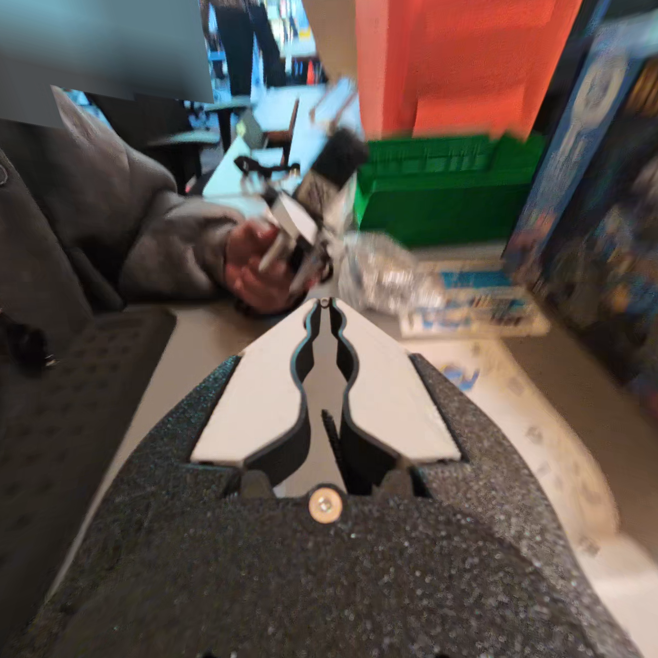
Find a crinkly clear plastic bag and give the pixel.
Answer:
(384, 274)

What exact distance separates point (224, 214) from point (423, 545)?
370 millimetres

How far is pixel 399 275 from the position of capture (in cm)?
33.0

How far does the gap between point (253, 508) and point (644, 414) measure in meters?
0.363

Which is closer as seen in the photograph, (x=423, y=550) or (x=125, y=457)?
(x=423, y=550)

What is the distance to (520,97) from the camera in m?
0.476

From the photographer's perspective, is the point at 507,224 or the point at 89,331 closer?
the point at 89,331

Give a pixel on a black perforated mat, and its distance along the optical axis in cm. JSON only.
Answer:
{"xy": [71, 391], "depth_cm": 26.0}

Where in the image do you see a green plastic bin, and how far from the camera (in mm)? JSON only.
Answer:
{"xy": [445, 189], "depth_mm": 359}

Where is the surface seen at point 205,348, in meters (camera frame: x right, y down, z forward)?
(-0.143, 0.022, 0.319)

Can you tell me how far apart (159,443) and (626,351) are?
0.366 meters

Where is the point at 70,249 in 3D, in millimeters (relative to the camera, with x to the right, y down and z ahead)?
(-288, -88, 307)

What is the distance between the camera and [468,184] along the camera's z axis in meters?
0.356

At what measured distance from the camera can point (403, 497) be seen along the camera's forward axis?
0.055 meters

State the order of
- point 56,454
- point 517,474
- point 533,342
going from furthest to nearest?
point 533,342 > point 56,454 > point 517,474

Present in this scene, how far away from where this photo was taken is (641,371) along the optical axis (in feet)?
0.799

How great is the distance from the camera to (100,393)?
0.258 meters

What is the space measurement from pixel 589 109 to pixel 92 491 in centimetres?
53.8

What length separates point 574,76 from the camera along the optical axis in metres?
0.262

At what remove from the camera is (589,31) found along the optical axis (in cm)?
80.0

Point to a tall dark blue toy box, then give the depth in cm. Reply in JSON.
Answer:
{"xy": [605, 178], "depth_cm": 24.8}
